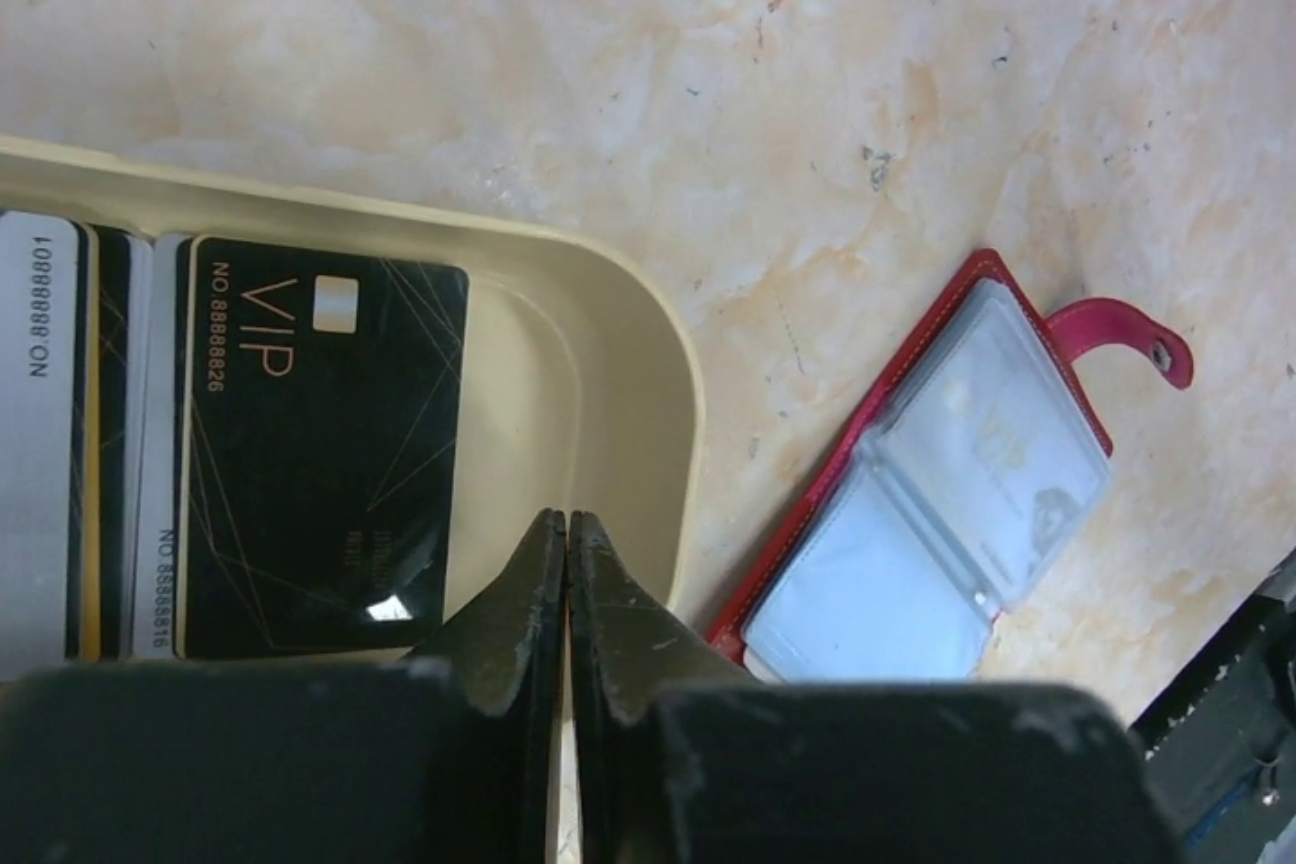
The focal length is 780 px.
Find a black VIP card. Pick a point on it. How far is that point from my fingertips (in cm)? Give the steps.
Where the fingertips would meet: at (567, 533), depth ≈ 14.9 cm
Black VIP card: at (323, 332), depth ≈ 15.7 cm
Forward = object depth - fingertip depth = 15.7 - 14.9 = 0.8 cm
Right of the fingertips ≈ -4.9 cm
Down from the fingertips ≈ -4.0 cm
Straight-line distance = √(forward² + right² + down²) = √(0.8² + (-4.9)² + (-4.0)²) = 6.4 cm
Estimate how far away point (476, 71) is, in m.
0.171
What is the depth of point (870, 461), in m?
0.224
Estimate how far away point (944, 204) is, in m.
0.233
